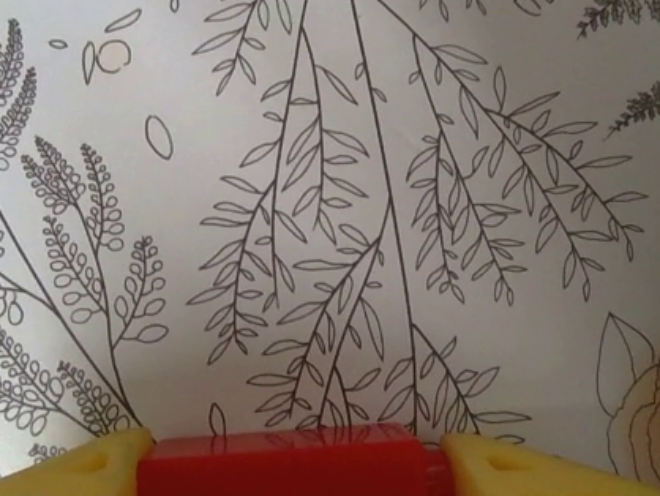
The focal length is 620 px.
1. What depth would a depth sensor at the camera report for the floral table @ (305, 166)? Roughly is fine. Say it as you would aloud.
Four inches.
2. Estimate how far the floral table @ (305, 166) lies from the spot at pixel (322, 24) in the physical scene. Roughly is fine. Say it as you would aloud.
One inch.
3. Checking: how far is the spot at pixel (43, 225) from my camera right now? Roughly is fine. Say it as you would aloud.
Four inches.
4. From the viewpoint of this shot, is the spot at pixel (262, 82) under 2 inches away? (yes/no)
No.
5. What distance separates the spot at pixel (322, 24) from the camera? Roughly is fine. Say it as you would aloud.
Four inches.
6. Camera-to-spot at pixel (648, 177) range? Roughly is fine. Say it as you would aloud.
Four inches.
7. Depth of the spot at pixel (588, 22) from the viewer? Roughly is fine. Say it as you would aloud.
Four inches.
